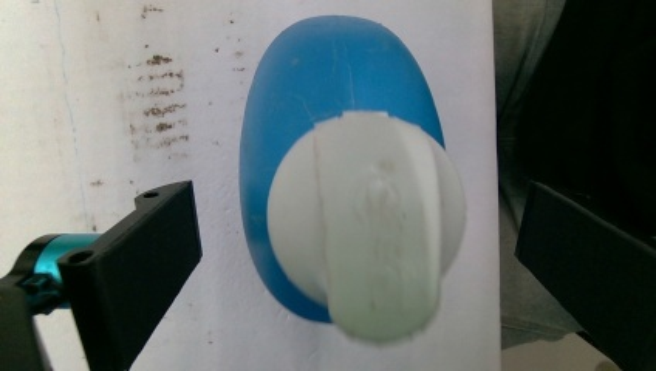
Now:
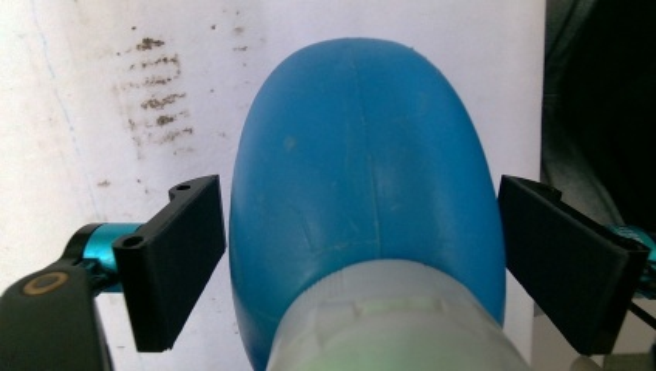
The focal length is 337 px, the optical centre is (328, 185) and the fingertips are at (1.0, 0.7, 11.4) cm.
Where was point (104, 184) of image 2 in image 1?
[97, 184]
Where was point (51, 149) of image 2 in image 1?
[51, 148]
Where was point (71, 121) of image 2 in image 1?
[75, 123]
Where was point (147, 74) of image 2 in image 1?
[153, 86]
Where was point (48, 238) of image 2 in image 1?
[30, 235]
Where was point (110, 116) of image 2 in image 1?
[113, 121]
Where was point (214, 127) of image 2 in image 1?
[208, 136]
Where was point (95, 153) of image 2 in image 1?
[92, 154]
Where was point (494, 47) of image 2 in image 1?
[454, 81]
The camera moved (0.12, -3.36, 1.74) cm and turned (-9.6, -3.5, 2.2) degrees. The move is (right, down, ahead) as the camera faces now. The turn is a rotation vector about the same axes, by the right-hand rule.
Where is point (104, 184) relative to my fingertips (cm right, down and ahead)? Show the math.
In image 1: (97, 184)
Lens distortion: small
Without the rotation = (97, 184) rotated by (9.6, 3.5, -2.2) degrees = (123, 136)
Disparity in y = 136 − 184 = -48 px
Pixels from centre = 136 − 185 = -49 px
Depth = (focal length × move down − pixels from centre × move ahead) ÷ disparity = (337 × (-3.36) − (-49) × 1.74) ÷ (-48) = (-1132.32 − (-85.26)) ÷ (-48) = -1047.06 ÷ (-48) = 21.8 cm
Right of the camera ≈ -14.7 cm
Down from the camera ≈ -0.1 cm
From the fingertips = (right, down, depth) − fingertips = (-14.7, -0.1, 21.8) − (1.0, 0.7, 11.4) = (-15.7, -0.8, 10.4) cm
Between the fingers? no
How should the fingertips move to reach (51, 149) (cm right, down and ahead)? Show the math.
In image 1: (51, 148)
Lens distortion: small
Without the rotation = (51, 148) rotated by (9.6, 3.5, -2.2) degrees = (74, 103)
Disparity in y = 103 − 149 = -46 px
Pixels from centre = 103 − 185 = -82 px
Depth = (focal length × move down − pixels from centre × move ahead) ÷ disparity = (337 × (-3.36) − (-82) × 1.74) ÷ (-46) = (-1132.32 − (-142.68)) ÷ (-46) = -989.64 ÷ (-46) = 21.5 cm
Right of the camera ≈ -17.9 cm
Down from the camera ≈ -2.4 cm
From the fingertips = (right, down, depth) − fingertips = (-17.9, -2.4, 21.5) − (1.0, 0.7, 11.4) = (-18.9, -3.1, 10.1) cm
Between the fingers? no
